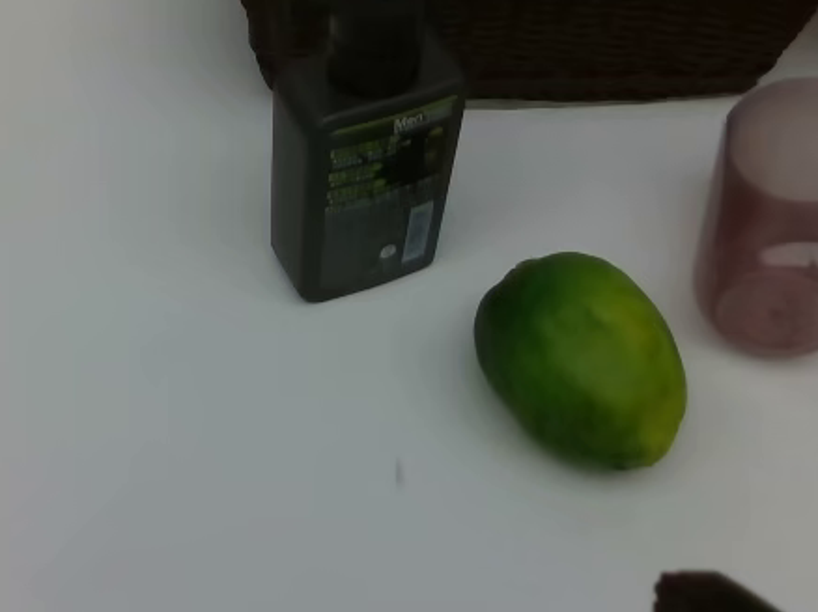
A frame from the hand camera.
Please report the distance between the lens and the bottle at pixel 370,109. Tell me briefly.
Maybe 32.8 cm.
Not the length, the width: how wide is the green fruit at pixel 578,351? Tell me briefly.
Maybe 7.1 cm.
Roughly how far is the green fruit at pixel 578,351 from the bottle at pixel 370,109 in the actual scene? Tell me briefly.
Just about 9.2 cm.
